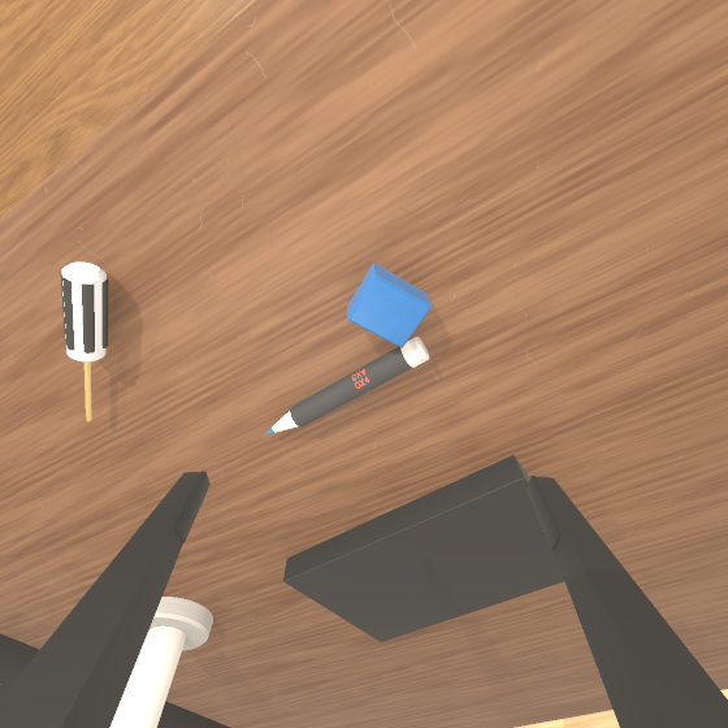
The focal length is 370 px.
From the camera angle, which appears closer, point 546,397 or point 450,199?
point 450,199

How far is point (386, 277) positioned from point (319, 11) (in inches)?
4.68

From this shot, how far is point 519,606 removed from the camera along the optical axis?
0.445 meters

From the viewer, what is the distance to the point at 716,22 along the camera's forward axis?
0.166 meters

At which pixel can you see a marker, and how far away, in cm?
(354, 385), 24.9 cm

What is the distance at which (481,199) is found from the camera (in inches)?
8.01

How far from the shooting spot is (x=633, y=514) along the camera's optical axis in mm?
353

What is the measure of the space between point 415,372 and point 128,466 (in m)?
0.249

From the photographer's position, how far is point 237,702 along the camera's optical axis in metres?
0.602

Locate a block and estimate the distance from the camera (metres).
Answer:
(388, 306), 0.211 metres

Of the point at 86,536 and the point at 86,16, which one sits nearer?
the point at 86,536

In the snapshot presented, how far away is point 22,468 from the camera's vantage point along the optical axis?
0.310 m

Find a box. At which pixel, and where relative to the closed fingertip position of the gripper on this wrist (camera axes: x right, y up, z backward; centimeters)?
(433, 557), offset (6.3, -13.9, -22.1)

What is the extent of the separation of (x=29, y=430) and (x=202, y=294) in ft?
0.632

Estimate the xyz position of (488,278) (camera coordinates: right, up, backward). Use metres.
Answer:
(0.075, 0.052, -0.227)

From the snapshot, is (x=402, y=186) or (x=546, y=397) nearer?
(x=402, y=186)

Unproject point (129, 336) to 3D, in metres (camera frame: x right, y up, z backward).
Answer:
(-0.154, 0.018, -0.245)

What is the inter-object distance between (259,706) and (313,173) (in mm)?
795

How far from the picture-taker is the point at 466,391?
0.897 ft

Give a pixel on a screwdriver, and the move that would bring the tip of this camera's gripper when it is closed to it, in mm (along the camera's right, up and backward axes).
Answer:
(85, 317), offset (-162, 64, -93)

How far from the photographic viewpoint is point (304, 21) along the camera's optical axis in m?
0.164
